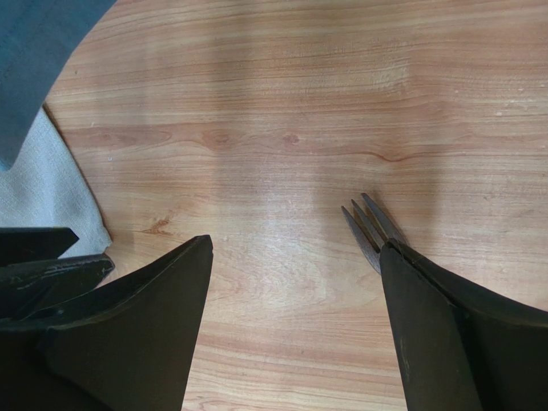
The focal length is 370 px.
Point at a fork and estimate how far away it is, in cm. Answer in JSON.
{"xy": [372, 238], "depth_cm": 21.4}
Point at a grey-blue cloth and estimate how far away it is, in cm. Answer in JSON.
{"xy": [7, 40], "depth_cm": 13.1}
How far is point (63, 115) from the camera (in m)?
0.264
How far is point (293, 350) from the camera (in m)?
0.238
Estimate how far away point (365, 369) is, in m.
0.226
